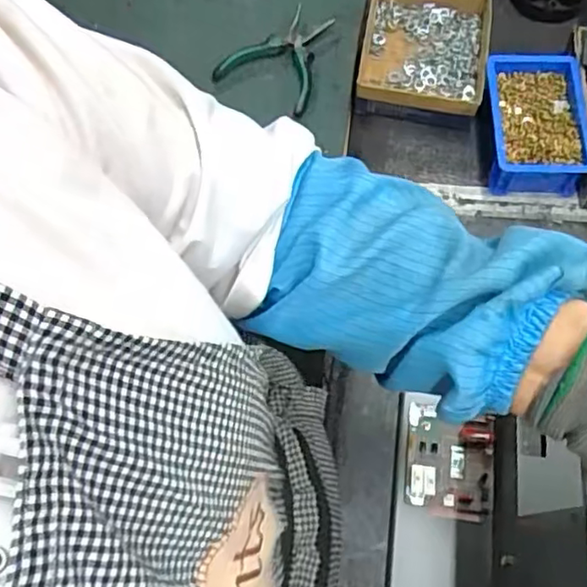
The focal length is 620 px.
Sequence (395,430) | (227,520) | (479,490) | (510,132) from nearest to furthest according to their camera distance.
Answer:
(227,520), (479,490), (395,430), (510,132)

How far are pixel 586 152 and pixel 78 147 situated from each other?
1.725 ft

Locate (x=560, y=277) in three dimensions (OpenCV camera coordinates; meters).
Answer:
(0.118, -0.007, 0.264)

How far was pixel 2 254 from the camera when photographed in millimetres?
201

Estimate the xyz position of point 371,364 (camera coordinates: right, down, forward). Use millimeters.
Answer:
(42, 38, 324)

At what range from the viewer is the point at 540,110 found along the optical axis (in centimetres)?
63.2

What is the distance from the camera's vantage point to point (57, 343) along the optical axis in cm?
20.7

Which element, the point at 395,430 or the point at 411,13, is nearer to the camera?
the point at 395,430

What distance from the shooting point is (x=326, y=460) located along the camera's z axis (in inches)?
19.53

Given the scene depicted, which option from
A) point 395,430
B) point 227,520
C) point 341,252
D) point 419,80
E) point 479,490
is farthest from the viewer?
point 419,80

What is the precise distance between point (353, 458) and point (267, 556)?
0.244 m

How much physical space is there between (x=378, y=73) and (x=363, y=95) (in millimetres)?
43

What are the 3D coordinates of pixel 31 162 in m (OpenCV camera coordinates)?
(-0.085, -0.043, 0.211)

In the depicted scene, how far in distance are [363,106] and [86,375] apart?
1.764 ft

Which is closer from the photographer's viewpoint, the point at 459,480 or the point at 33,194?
the point at 33,194

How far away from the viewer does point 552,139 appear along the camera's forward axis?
2.007ft

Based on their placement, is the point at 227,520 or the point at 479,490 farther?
the point at 479,490

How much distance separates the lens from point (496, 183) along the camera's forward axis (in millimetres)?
629

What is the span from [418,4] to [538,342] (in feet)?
1.862

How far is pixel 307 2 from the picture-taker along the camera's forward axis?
30.01 inches

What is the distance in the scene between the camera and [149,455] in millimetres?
229

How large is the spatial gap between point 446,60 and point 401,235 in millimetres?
467

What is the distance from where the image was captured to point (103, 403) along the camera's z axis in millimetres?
219
